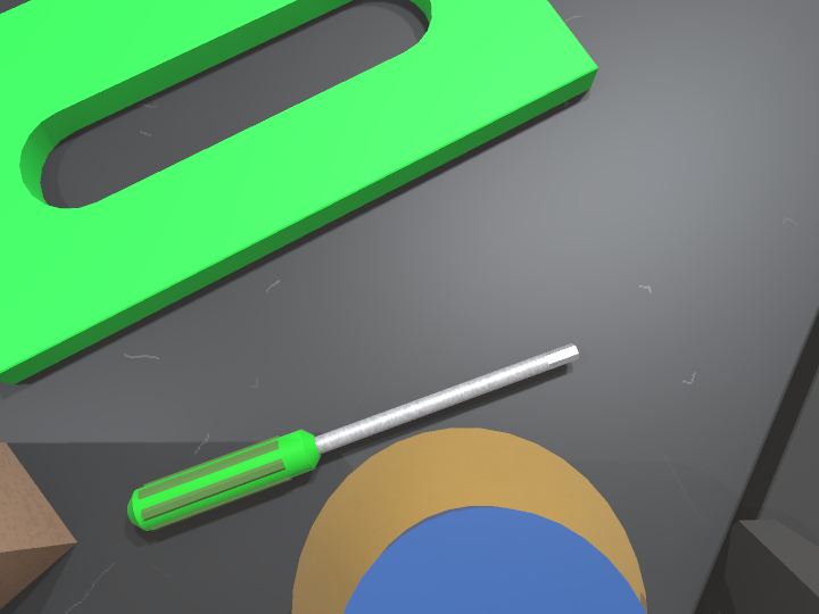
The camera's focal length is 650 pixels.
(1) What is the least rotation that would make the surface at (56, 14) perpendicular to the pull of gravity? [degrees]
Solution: 0°.
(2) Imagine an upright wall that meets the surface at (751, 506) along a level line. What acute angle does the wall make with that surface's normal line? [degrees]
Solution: 90°.
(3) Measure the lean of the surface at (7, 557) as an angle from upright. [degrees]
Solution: 0°.
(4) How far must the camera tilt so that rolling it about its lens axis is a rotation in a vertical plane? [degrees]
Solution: 74°.
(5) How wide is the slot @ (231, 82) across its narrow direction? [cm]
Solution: 4 centimetres.
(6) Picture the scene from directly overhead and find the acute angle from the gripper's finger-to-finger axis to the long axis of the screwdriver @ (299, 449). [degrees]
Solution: 18°.
